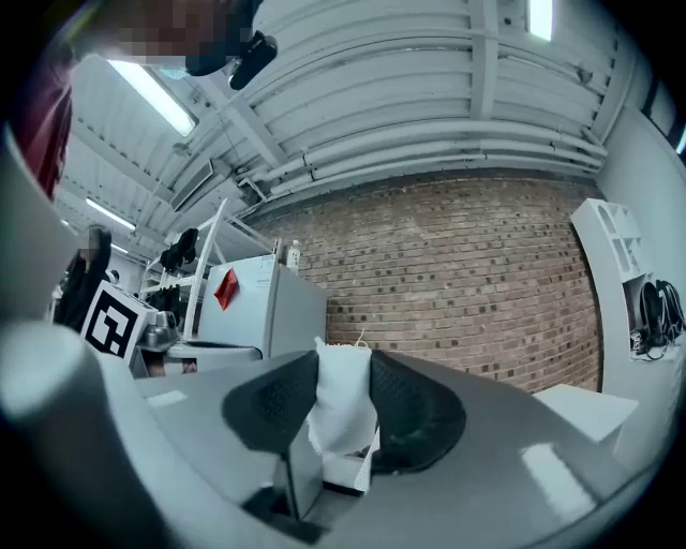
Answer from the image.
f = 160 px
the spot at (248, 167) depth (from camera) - 1.56 m.
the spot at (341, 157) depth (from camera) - 1.23 m.
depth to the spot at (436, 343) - 0.81 m.
